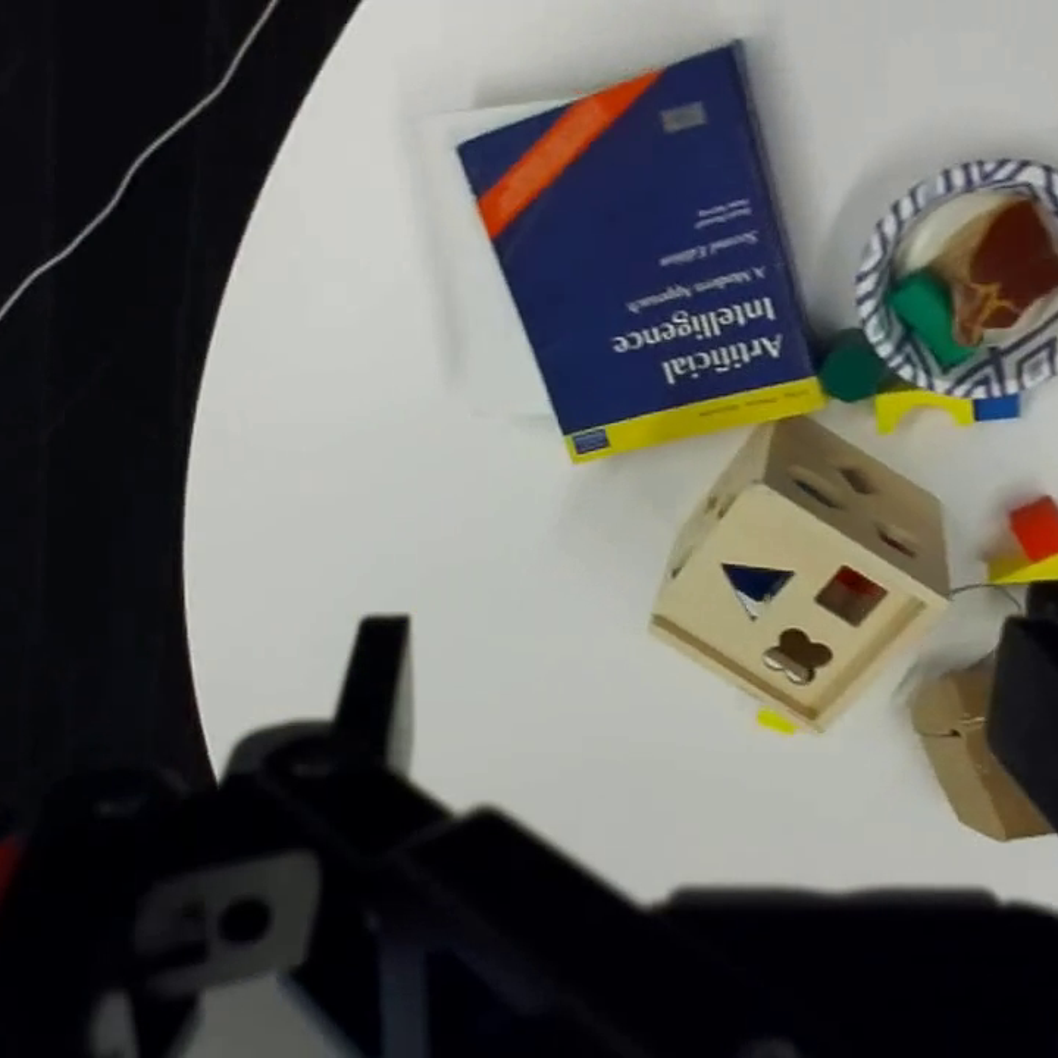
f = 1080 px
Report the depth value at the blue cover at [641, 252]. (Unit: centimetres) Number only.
71.7
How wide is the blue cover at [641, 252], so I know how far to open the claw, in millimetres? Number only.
181
